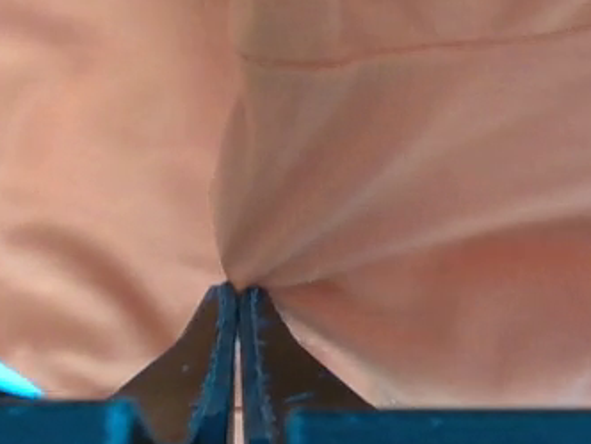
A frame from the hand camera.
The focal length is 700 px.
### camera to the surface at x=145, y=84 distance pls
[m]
0.189

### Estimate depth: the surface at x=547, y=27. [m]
0.160

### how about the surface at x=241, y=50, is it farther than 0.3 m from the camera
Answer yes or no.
No.

